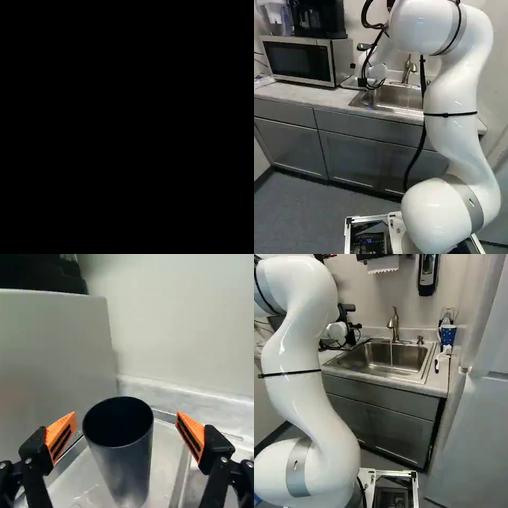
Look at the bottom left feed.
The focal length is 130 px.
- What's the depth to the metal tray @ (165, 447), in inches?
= 11.4
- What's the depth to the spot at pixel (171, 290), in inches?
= 11.6
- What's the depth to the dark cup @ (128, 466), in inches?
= 5.3
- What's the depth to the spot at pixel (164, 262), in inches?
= 11.0
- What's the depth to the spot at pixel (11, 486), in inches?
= 3.7
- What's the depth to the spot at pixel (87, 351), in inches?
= 10.7
